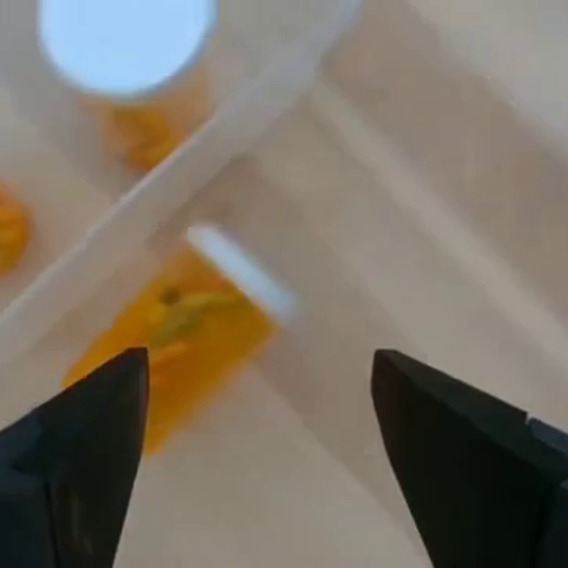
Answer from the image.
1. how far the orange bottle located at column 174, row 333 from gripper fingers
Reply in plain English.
Right now, the orange bottle located at column 174, row 333 is 5.4 centimetres from the gripper tips.
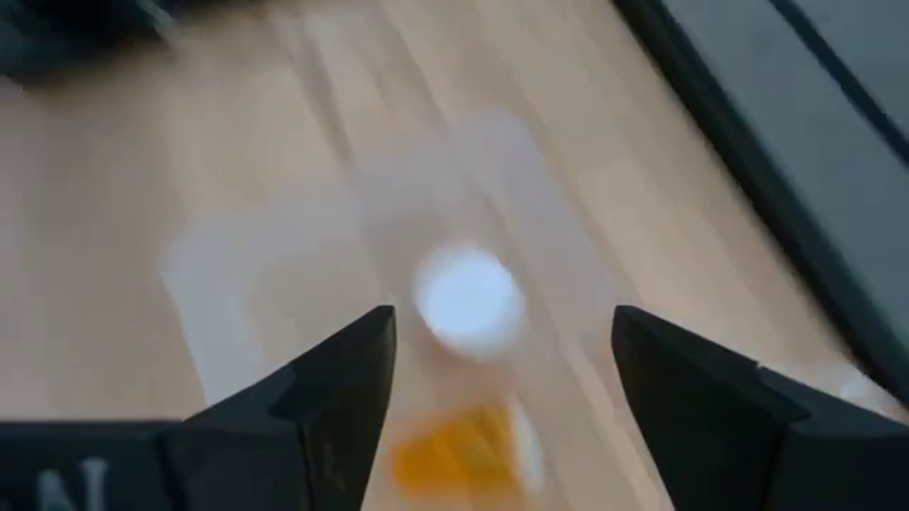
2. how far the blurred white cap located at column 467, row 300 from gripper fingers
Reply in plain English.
Right now, the blurred white cap located at column 467, row 300 is 9.5 centimetres from the gripper tips.
